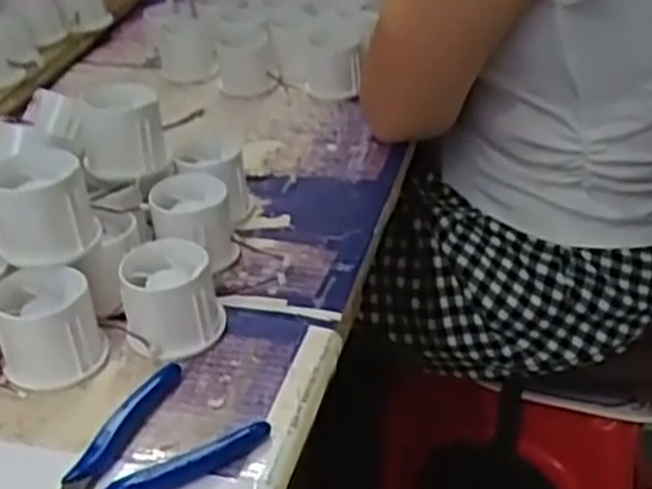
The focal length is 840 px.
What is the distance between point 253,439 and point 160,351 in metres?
0.09

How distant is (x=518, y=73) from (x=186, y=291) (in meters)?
0.37

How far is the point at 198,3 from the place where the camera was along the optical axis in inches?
36.57

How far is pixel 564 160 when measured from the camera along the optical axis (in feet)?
2.38

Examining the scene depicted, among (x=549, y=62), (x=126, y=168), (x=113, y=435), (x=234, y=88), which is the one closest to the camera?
(x=113, y=435)

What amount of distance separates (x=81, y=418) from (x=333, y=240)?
0.715 ft

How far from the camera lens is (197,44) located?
2.844 ft

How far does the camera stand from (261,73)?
2.687ft

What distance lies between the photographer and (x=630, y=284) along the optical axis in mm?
749

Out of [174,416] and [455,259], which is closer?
[174,416]

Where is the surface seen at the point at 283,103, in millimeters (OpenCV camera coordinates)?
(-40, -131, 787)

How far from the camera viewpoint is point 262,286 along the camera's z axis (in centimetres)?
53.6

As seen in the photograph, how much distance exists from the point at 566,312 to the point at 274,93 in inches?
13.41

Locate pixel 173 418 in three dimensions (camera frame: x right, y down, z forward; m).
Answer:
(-0.082, 0.094, 0.459)

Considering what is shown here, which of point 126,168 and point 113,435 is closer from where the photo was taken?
point 113,435

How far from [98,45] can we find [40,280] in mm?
557

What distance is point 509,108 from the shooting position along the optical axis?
2.430ft

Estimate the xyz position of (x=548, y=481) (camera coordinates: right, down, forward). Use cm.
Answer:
(24.9, 26.5, 93.6)

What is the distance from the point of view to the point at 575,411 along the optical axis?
0.82 m

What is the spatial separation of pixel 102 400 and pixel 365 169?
307mm

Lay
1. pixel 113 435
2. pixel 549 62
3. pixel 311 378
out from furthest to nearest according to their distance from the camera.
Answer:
pixel 549 62 > pixel 311 378 > pixel 113 435

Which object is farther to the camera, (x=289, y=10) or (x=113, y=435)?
(x=289, y=10)

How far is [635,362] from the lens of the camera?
80.9 cm
